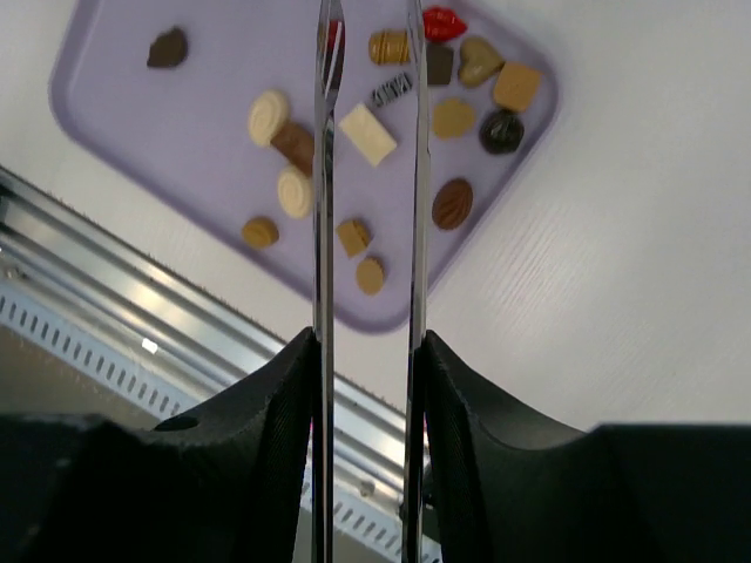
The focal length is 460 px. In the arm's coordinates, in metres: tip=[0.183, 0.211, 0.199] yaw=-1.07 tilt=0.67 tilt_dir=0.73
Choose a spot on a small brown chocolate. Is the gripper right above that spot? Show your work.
Small brown chocolate: at (452, 204)
Going straight down, the gripper lands at: (417, 250)
Offset right in the picture ≈ 0.024 m
Offset up in the picture ≈ 0.033 m
Picture right, in the arm's axes = (cos(yaw), sin(yaw)) = (cos(-1.07), sin(-1.07)) = (0.480, -0.877)
Picture up, in the arm's axes = (-sin(yaw), cos(yaw)) = (0.877, 0.480)
Move = offset right × picture right + offset up × picture up = 0.024 × (0.480, -0.877) + 0.033 × (0.877, 0.480) = (0.040, -0.005) m
Target = tip + move = (0.183, 0.211) + (0.040, -0.005) = (0.223, 0.206) m
Distance to move = √(0.040² + (-0.005)²) = 0.040 m
Lined up (within 0.02 m)? 0.040 ≥ 0.02, so no
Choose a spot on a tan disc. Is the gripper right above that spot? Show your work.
Tan disc: at (270, 112)
Going straight down, the gripper lands at: (417, 250)
Offset right in the picture ≈ -0.097 m
Offset up in the picture ≈ 0.091 m
Picture right, in the arm's axes = (cos(yaw), sin(yaw)) = (cos(-1.07), sin(-1.07)) = (0.480, -0.877)
Picture up, in the arm's axes = (-sin(yaw), cos(yaw)) = (0.877, 0.480)
Move = offset right × picture right + offset up × picture up = -0.097 × (0.480, -0.877) + 0.091 × (0.877, 0.480) = (0.033, 0.129) m
Target = tip + move = (0.183, 0.211) + (0.033, 0.129) = (0.216, 0.340) m
Distance to move = √(0.033² + 0.129²) = 0.133 m
Lined up (within 0.02 m)? 0.133 ≥ 0.02, so no
